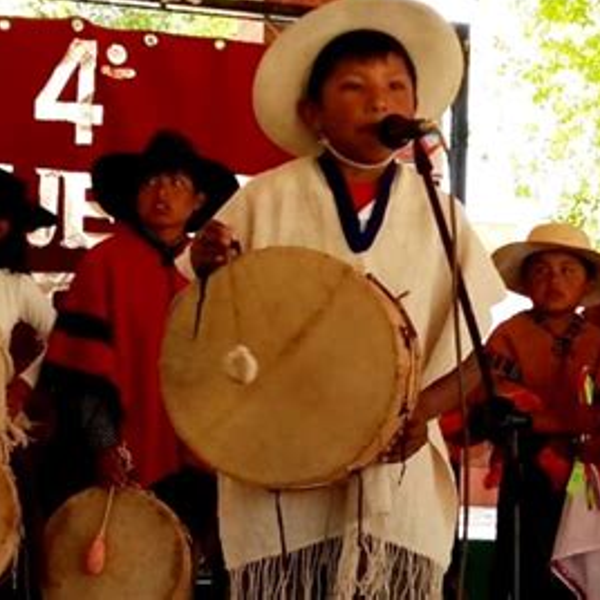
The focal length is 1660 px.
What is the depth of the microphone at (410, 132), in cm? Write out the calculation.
Edges: (381, 143), (432, 123)
Real size across the line of sight ≈ 8.8 cm
Size in the image = √((432 − 381)² + (143 − 123)²) = 55 px
Distance from the camera = focal length × real size / size in the image = 1660 × 8.8 / 55 = 265.6 cm
